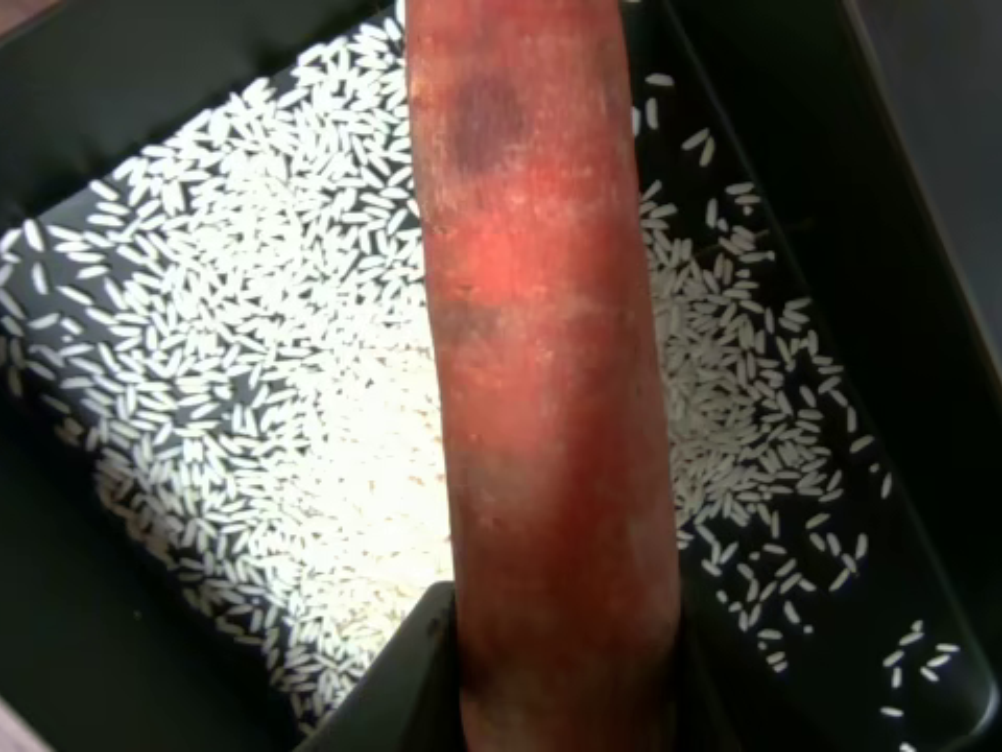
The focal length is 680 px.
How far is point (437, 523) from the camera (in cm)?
16.4
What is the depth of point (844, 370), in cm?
17.1
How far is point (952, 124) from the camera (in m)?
0.162
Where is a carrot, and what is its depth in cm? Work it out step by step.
Position in the image: (556, 448)
Opposite edges: (442, 382), (656, 364)
Apparent span = sqrt((656 - 442)**2 + (382 - 364)**2) = 215 px
Physical span ~ 2.5 cm
Depth = focal length * physical span / apparent span = 680 * 2.5 / 215 = 7.9 cm
